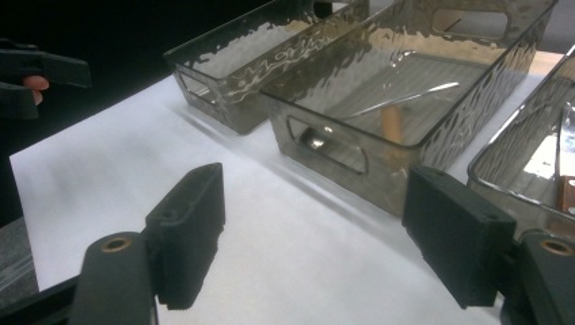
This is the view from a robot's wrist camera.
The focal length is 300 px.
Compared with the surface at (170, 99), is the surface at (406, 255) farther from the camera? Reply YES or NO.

NO

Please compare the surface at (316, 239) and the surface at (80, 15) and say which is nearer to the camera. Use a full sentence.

In the comparison between the surface at (316, 239) and the surface at (80, 15), the closer to the camera is the surface at (316, 239).

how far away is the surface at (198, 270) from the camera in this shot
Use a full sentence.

From the lens, the surface at (198, 270) is about 7.2 centimeters away.

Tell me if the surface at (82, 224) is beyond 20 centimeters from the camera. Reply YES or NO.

YES

